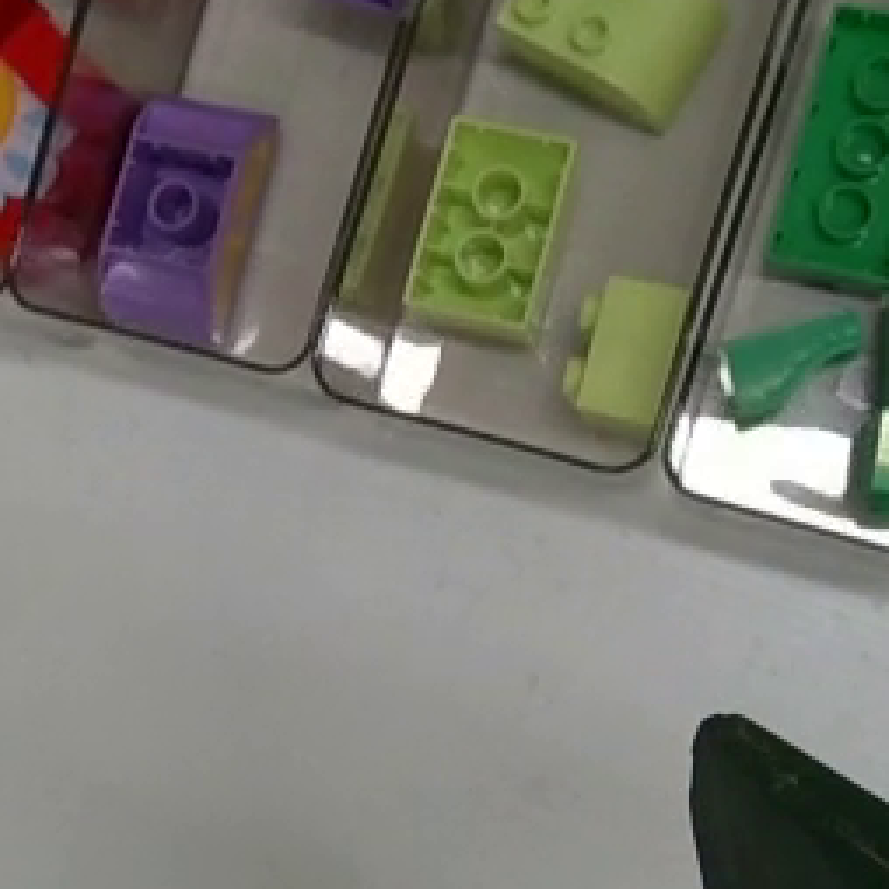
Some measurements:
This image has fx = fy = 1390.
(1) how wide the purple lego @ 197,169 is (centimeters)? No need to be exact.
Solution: 4 cm
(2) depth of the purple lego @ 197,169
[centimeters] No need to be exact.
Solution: 36 cm
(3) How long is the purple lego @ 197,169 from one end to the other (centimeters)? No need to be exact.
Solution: 6 cm
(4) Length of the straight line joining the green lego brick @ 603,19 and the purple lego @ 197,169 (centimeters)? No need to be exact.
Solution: 11 cm
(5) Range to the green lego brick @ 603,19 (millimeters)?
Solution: 329 mm
